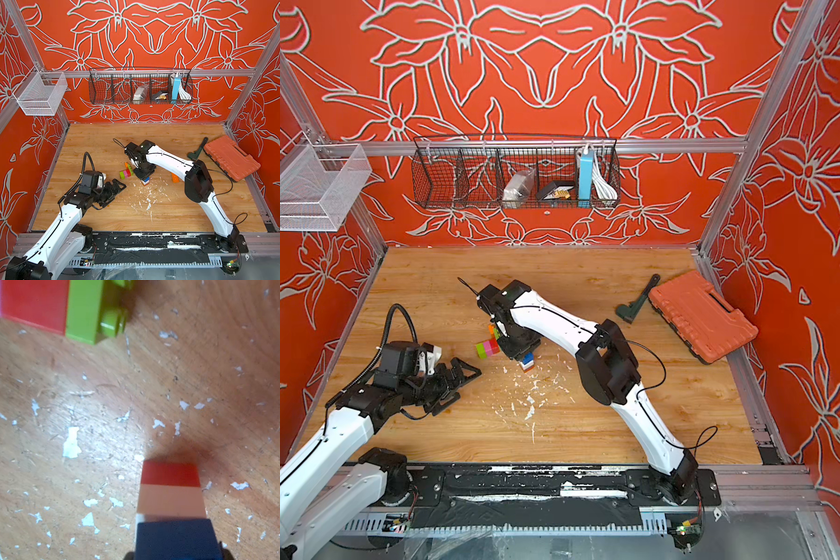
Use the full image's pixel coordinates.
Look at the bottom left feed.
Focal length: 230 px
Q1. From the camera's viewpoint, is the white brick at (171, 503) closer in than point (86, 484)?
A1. Yes

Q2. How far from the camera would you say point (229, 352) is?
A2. 0.109 m

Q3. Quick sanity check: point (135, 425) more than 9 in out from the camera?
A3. No

